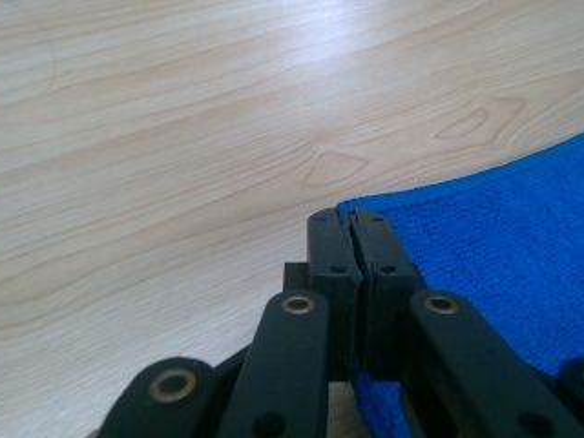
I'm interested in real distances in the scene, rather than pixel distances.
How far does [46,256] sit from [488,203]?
0.171 m

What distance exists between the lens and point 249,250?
5.78 inches

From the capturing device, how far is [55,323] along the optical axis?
128mm

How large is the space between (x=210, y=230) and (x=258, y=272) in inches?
0.96

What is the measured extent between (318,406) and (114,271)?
0.110 metres

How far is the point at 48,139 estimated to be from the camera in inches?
6.35

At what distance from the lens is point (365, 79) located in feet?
0.644

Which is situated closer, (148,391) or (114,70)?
(148,391)

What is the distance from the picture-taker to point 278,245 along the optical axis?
0.149 metres

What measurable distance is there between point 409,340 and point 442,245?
87 mm

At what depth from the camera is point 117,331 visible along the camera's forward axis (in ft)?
0.423

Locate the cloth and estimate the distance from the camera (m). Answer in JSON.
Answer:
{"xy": [555, 254], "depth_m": 0.155}

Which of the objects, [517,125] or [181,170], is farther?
[517,125]

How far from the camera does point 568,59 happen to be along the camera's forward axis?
8.73 inches

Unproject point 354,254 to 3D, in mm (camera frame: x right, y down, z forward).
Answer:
(15, 8, 93)

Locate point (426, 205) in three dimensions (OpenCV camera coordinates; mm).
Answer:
(56, -6, 163)

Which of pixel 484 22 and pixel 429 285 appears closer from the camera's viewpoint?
pixel 429 285

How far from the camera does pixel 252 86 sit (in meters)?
0.186
